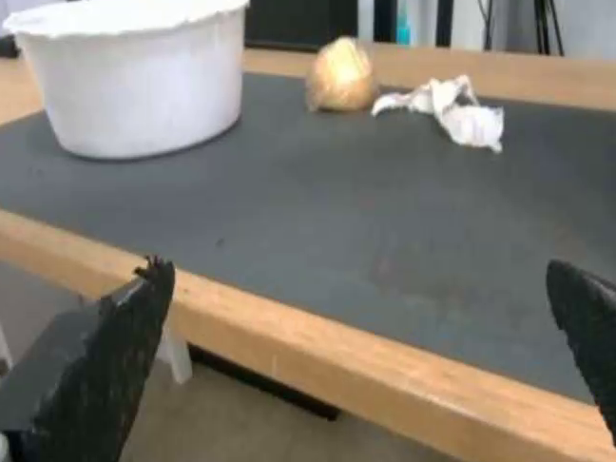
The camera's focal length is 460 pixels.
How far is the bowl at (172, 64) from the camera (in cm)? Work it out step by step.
Actual span: about 18.9 cm
Edge pixels: (41, 92), (244, 49)
Apparent span = sqrt((244 - 41)^2 + (92 - 49)^2) = 208 px
Distance = focal length * actual span / apparent span = 460 * 18.9 / 208 = 41.8 cm
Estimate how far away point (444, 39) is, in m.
1.441
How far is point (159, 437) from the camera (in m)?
1.230
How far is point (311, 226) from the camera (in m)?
0.335
